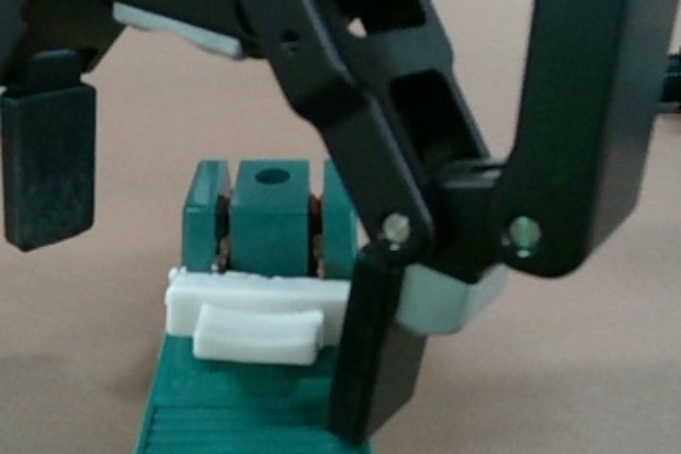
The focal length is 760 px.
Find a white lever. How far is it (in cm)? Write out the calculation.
Position in the image: (253, 319)
Opposite edges: (193, 331), (321, 340)
Size in the image = √((321 − 193)² + (340 − 331)²) = 128 px
Physical size ≈ 2.4 cm
Distance = focal length × physical size / size in the image = 760 × 2.4 / 128 = 14.2 cm
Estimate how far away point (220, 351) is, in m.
0.14
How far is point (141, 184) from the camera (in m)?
0.29
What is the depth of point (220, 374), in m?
0.15
